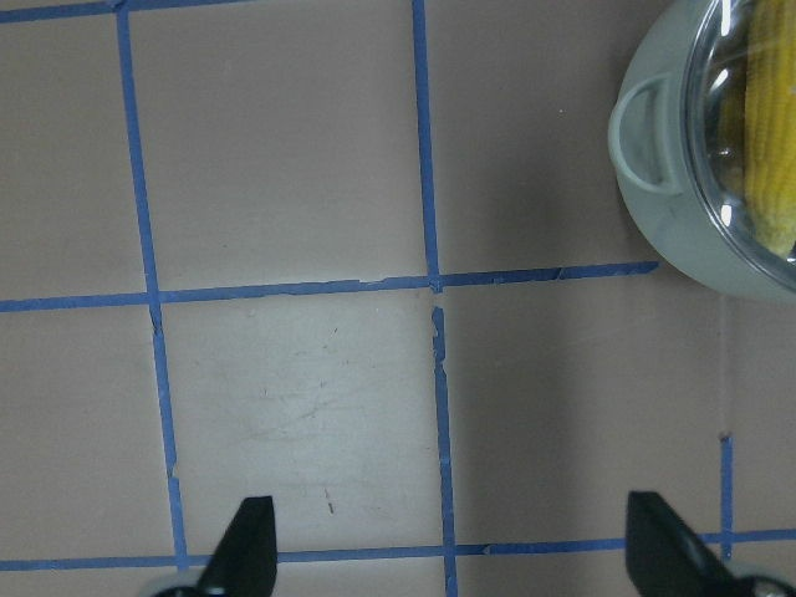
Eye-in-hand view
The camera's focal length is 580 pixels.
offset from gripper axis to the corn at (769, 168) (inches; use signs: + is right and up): 9.0, 4.7
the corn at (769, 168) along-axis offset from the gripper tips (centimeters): 23.7
